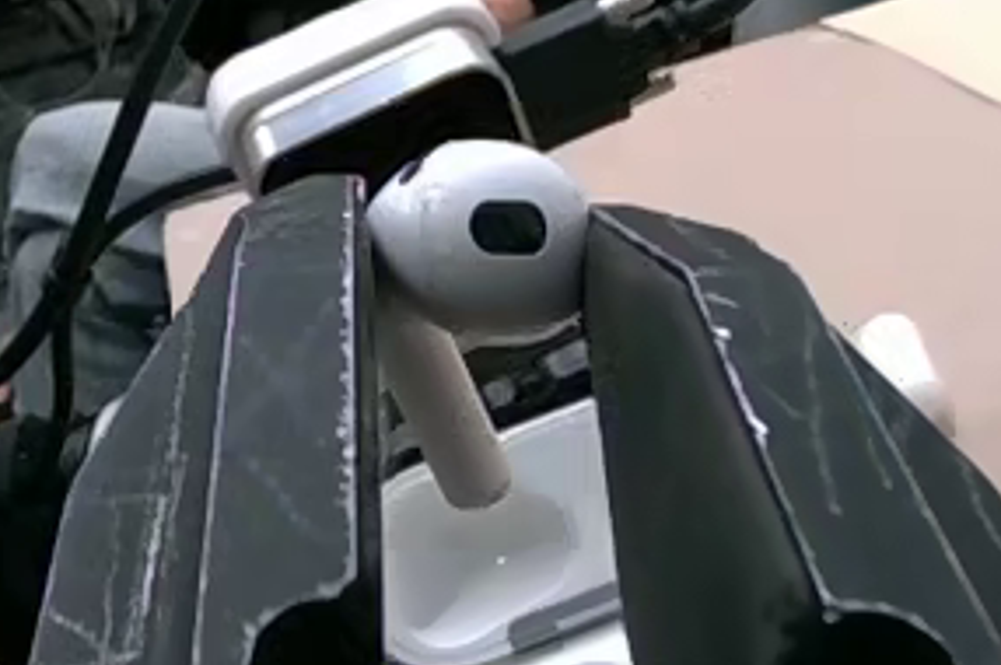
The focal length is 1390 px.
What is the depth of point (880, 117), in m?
0.674
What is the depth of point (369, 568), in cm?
6.2
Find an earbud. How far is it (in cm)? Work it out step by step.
Pixel: (484, 225)
Edge pixels: (477, 141), (477, 337)
Apparent span = 337 − 141 = 196 px
Actual span ≈ 1.5 cm
Depth = focal length × actual span ÷ apparent span = 1390 × 1.5 ÷ 196 = 10.6 cm
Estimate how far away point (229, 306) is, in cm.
7.7
